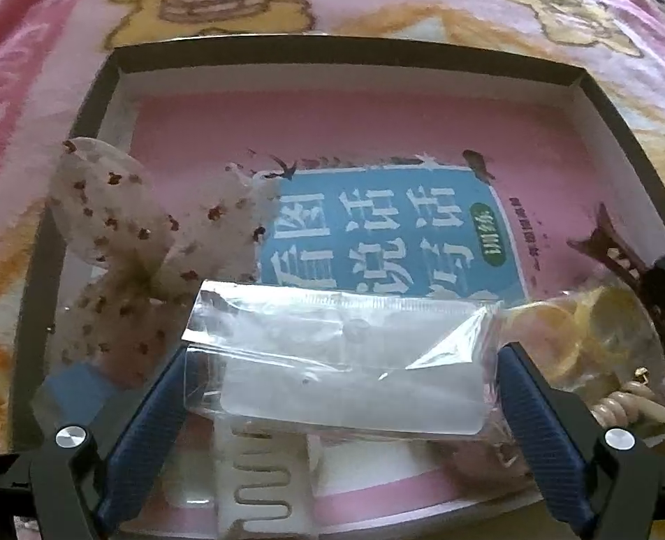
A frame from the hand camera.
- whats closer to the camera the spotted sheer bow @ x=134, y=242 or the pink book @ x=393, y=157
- The spotted sheer bow.
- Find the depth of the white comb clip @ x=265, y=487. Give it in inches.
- 4.1 inches.
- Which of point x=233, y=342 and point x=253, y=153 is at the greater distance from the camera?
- Point x=253, y=153.
